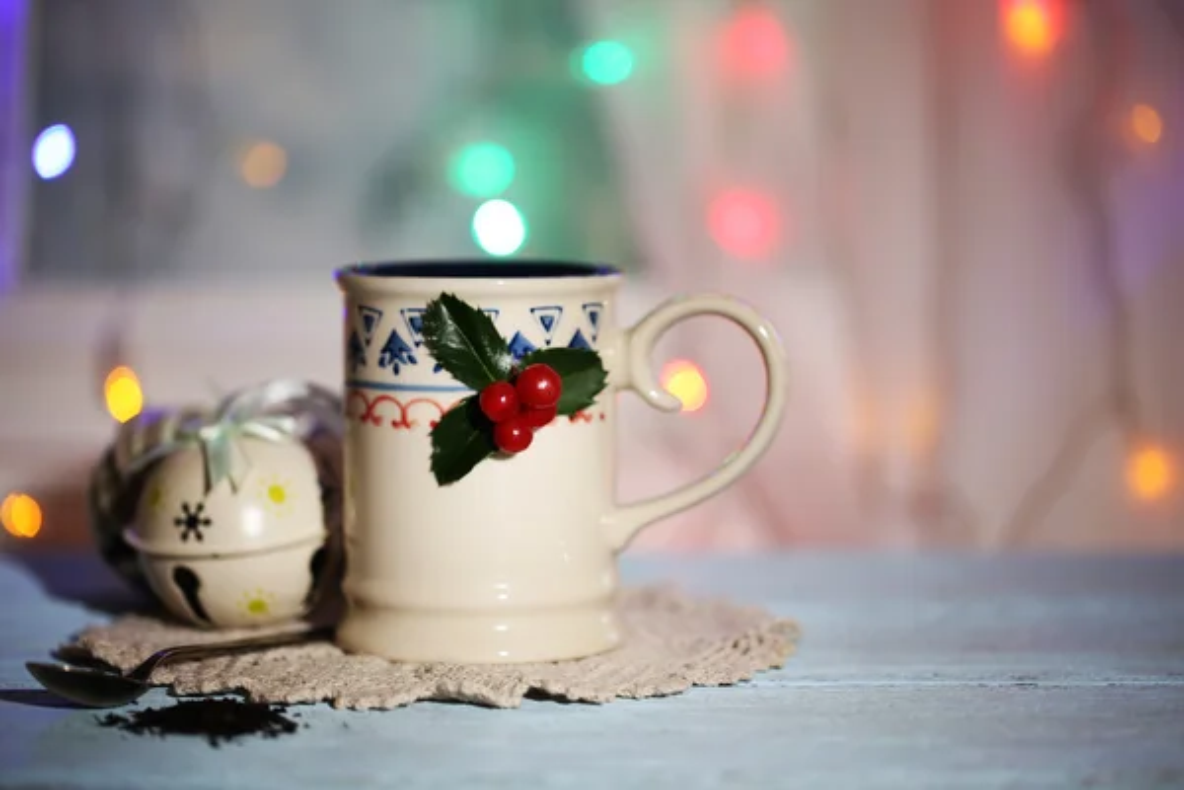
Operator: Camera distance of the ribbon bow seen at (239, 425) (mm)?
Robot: 808 mm.
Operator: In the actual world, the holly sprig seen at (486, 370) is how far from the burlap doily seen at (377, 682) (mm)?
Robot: 96 mm.
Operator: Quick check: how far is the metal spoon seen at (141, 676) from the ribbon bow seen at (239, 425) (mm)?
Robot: 110 mm.
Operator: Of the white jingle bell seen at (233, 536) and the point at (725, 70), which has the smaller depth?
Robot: The white jingle bell seen at (233, 536).
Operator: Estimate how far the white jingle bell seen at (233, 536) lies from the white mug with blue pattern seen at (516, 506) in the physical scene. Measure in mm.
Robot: 97 mm.
